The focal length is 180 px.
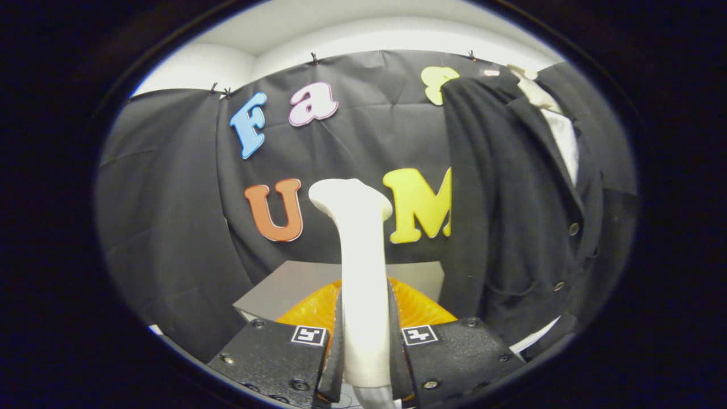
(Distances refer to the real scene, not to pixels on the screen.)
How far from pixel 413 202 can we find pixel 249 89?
1.024 m

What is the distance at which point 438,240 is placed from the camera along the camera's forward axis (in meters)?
0.647

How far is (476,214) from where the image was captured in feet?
0.639

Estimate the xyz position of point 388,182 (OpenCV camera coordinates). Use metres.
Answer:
(0.069, -0.093, 0.628)

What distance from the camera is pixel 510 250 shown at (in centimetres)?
17.5

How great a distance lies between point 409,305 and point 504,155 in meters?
0.216

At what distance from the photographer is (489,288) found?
193 millimetres

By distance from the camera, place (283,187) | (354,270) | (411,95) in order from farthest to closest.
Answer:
1. (283,187)
2. (411,95)
3. (354,270)

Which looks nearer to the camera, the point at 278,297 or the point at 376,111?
the point at 278,297

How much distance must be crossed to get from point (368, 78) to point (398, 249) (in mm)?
788

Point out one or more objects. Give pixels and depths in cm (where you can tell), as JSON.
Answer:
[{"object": "white ceiling", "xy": [350, 9]}, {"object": "white shirt", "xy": [559, 133]}, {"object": "black jacket", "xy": [511, 216], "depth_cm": 17.6}, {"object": "garment steamer", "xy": [359, 261], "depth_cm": 11.6}]

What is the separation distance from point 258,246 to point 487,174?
882mm

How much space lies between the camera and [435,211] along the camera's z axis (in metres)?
0.621

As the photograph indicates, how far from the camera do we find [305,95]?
0.585 metres

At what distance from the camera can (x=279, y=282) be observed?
430 mm

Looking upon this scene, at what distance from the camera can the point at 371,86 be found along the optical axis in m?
0.559

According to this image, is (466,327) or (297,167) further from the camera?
(297,167)

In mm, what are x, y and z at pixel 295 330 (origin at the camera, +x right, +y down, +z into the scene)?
(-33, 63, 57)
